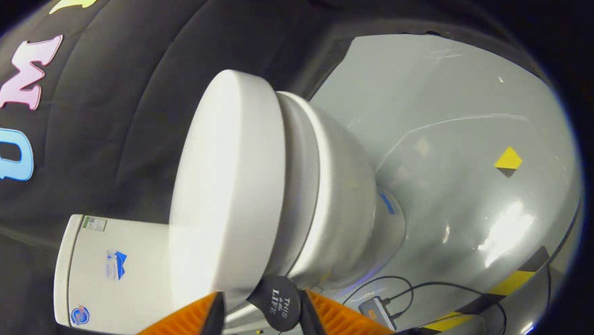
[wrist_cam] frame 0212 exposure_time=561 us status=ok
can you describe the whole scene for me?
a white toilet appears tilted sideways in a wide, fisheye-like view, standing on a shiny grey floor with yellow and black tape markings. dark fabric hangs behind it with some colourful letters at the upper left. orange and black gripper fingers poke in at the bottom, near some black cables.

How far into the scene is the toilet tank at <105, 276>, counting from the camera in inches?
11.2

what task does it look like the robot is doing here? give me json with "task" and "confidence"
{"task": "working at a toilet, possibly opening, closing or cleaning it", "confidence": "low"}

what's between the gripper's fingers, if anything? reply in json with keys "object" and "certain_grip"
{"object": "round black thing with light lettering on it", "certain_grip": false}

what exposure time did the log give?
the log gives an exposure time of 561 us.

